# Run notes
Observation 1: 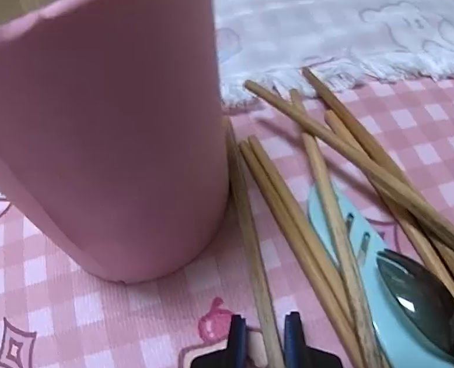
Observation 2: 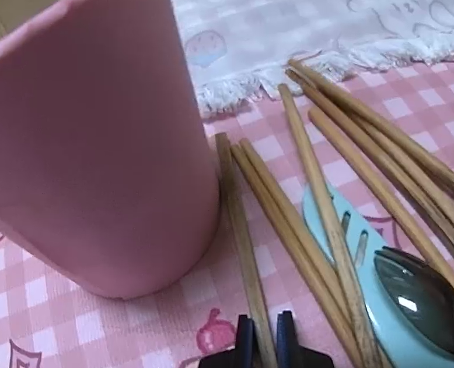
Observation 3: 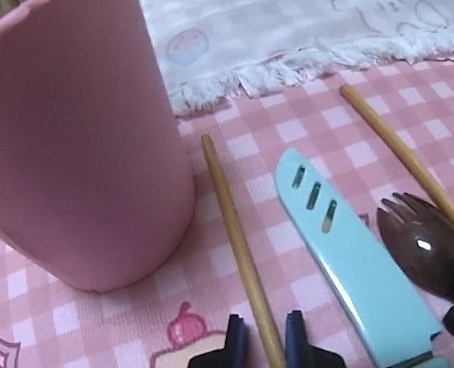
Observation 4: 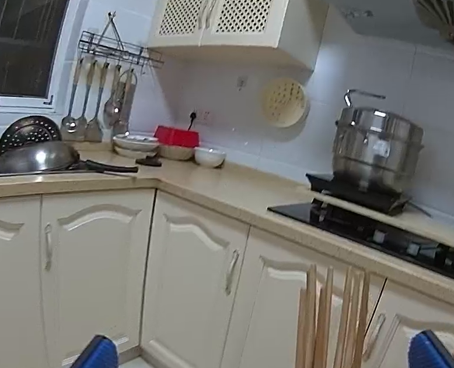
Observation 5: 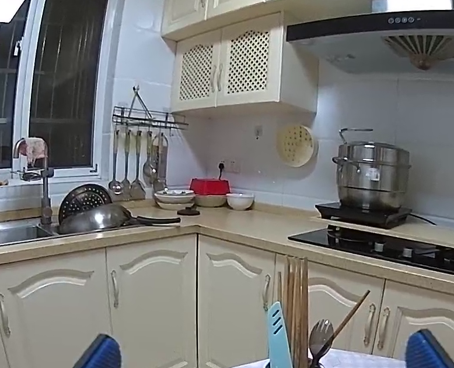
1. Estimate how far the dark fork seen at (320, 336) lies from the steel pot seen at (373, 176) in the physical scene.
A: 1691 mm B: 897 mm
B
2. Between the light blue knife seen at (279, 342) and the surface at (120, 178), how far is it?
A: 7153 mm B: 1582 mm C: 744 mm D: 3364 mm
B
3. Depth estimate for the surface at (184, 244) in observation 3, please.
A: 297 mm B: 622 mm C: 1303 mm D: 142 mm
D
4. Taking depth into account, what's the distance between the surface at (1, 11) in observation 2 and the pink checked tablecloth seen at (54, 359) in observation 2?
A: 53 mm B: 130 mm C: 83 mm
B
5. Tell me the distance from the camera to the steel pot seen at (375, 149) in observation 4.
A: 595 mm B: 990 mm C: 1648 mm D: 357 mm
B
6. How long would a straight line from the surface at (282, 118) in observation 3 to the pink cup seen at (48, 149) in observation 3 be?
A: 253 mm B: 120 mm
B
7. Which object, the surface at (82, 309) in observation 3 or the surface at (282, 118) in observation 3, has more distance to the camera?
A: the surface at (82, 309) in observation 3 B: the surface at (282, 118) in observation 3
B
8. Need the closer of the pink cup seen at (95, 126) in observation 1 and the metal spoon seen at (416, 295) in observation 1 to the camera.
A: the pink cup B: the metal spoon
A
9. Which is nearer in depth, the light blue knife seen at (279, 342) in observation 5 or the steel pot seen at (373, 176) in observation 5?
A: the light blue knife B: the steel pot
A
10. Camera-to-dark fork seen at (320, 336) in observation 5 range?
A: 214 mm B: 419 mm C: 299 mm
B
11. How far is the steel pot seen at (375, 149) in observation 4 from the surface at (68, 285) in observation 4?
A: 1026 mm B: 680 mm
A
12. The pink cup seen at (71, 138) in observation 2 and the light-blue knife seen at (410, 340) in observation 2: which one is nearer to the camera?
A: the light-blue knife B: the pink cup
B
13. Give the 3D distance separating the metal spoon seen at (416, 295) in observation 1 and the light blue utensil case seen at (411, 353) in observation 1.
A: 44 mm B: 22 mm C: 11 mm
B
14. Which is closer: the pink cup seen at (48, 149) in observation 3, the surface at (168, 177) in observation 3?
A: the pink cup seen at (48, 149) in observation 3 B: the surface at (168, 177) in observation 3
A
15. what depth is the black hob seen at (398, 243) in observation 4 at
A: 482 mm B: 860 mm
B
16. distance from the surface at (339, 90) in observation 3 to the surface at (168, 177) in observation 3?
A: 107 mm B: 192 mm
A
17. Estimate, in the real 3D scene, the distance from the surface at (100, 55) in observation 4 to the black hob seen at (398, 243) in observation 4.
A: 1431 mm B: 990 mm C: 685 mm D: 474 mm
A
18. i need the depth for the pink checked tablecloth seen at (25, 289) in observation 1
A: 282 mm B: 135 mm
B
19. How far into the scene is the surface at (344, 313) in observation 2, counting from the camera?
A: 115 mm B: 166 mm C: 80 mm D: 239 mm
A
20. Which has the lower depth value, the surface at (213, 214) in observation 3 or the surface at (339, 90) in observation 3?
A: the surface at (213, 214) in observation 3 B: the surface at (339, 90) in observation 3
A
